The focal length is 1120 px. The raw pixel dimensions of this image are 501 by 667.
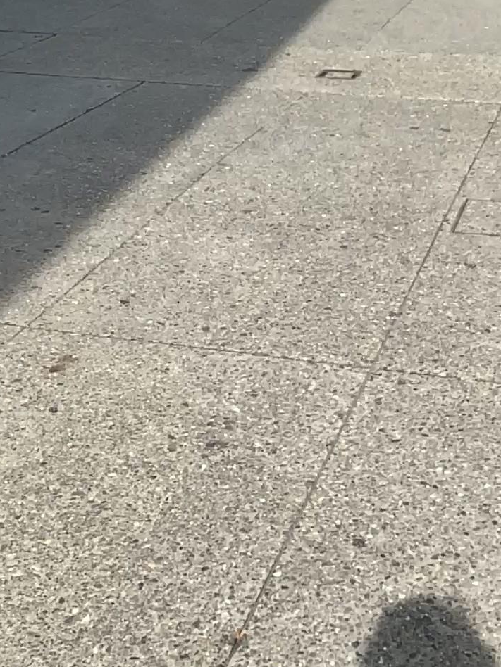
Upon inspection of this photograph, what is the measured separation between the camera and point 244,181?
473 cm

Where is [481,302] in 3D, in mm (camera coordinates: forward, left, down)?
(3602, -749, -99)

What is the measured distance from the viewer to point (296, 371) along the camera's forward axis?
3213 mm

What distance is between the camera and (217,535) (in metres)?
2.53

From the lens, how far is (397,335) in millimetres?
3409

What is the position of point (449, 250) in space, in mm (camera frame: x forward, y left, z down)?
(4021, -719, -300)

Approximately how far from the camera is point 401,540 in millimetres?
2479

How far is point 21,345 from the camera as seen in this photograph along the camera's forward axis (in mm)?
3438

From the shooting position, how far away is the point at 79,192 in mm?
4670

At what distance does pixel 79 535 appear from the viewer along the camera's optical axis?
254cm

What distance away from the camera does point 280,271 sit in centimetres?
389
